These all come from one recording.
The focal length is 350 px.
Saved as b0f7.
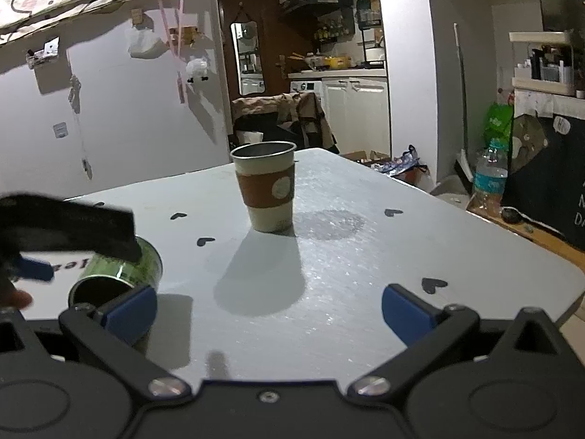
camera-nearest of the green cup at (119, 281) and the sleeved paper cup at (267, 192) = The green cup.
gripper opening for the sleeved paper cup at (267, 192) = 6.9 centimetres.
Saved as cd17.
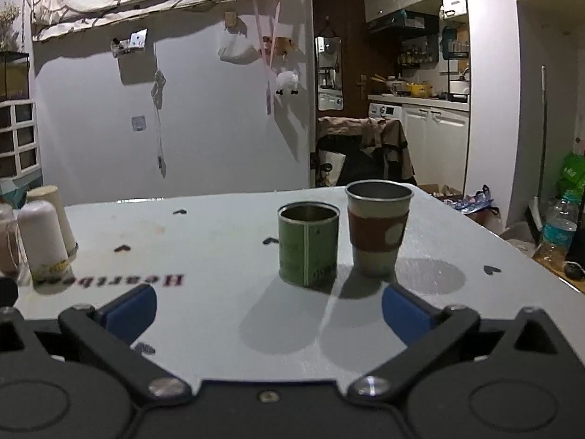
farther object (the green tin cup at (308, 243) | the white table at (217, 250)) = The white table.
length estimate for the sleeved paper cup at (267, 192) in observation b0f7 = 12.1 centimetres.
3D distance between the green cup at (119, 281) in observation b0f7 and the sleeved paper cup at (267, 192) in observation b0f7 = 22.0 centimetres.
